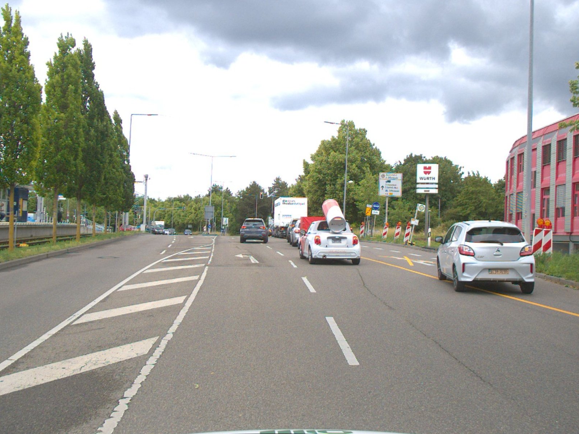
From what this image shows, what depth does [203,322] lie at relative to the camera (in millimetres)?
8272

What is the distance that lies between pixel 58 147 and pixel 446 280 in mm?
19452

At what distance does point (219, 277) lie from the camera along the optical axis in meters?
14.2

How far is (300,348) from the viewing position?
681 centimetres

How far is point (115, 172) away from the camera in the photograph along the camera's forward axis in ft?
138

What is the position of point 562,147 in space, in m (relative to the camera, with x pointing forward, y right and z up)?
(38.01, 17.56, 4.26)

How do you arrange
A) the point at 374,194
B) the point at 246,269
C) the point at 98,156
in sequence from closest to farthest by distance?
the point at 246,269 → the point at 98,156 → the point at 374,194

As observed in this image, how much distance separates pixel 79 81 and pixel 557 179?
97.4 feet

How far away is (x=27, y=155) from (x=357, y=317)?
52.9 feet

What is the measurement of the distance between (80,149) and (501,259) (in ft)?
68.0

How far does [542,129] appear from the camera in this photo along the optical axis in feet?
137

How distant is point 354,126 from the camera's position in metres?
65.5

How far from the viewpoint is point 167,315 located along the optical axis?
28.8ft

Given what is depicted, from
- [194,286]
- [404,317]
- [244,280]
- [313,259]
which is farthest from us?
[313,259]

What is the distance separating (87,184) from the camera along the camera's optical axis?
1255 inches

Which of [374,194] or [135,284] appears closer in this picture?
[135,284]

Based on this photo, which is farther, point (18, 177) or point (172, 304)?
point (18, 177)

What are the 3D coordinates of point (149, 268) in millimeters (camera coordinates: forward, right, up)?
(16092, -3875, -1369)

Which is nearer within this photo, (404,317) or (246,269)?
(404,317)

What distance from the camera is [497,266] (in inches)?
468

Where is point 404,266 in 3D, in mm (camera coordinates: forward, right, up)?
(18500, 3617, -1491)

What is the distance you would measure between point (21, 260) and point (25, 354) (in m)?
11.6

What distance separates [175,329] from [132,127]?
170 feet
